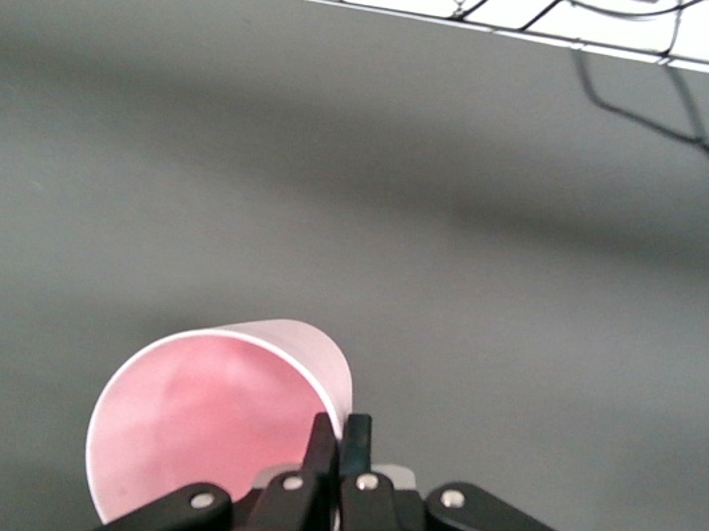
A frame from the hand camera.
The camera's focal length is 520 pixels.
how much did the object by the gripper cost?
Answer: i can't tell its price from a photo.
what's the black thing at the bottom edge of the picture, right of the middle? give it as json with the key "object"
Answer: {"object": "robot gripper"}
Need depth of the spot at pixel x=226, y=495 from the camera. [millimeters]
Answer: Close to 115 mm.
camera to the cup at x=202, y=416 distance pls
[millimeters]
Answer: It's roughly 199 mm from the lens.
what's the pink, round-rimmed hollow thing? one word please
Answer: cup
